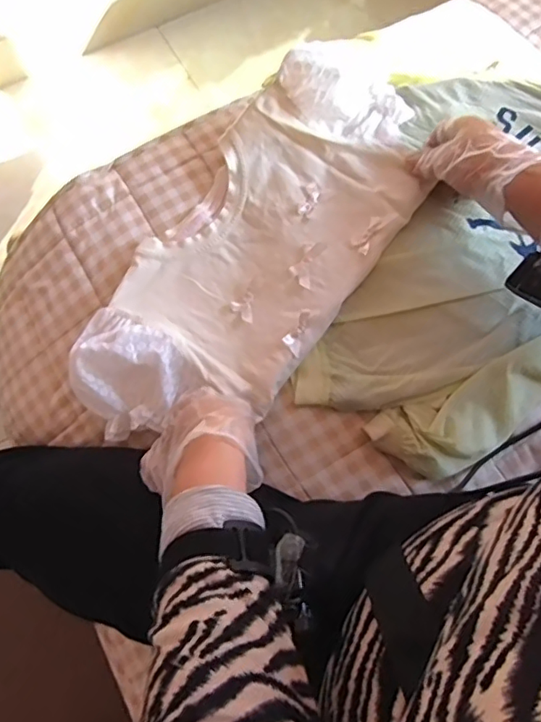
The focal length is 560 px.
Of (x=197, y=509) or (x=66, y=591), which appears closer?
(x=197, y=509)

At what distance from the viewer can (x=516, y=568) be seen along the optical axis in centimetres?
24.8

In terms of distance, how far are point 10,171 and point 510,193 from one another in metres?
1.091

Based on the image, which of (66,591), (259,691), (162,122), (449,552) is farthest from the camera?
(162,122)

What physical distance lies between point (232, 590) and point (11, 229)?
1113mm

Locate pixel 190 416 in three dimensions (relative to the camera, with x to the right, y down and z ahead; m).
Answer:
(-0.063, 0.043, 0.443)

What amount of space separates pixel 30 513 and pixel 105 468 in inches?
3.34

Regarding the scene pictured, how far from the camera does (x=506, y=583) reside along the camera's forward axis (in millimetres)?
245

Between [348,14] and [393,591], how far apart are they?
1.641 m

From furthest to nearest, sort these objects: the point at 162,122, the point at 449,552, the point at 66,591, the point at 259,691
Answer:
the point at 162,122, the point at 66,591, the point at 449,552, the point at 259,691

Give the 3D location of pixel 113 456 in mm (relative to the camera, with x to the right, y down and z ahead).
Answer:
(-160, 97, 576)

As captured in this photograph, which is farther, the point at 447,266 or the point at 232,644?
the point at 447,266

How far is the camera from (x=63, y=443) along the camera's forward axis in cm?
60.1

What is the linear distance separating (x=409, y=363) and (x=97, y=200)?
0.369m

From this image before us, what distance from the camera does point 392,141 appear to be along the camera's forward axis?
0.571 m

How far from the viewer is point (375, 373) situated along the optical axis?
530 millimetres

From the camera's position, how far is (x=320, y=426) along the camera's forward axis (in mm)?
536

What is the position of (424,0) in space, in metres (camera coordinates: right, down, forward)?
(0.413, -0.969, 1.520)

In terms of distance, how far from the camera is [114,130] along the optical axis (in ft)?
4.345

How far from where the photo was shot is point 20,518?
56.4 cm

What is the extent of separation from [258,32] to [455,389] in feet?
4.056

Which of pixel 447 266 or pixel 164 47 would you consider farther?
pixel 164 47

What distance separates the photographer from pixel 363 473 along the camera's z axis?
1.750ft
